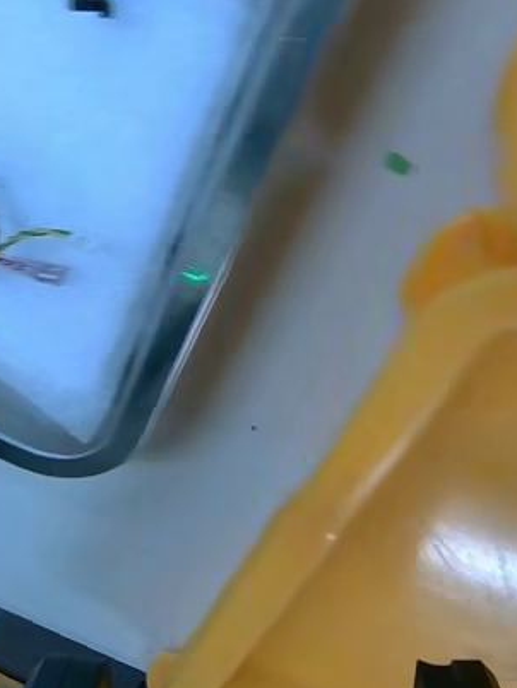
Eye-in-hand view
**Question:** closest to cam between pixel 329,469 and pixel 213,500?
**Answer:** Pixel 329,469

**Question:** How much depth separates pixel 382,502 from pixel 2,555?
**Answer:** Approx. 6.2cm

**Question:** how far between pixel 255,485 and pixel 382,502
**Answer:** Approx. 5.0cm

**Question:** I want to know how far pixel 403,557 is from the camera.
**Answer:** Approx. 26.8cm

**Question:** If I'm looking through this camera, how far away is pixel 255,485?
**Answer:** Approx. 27.1cm

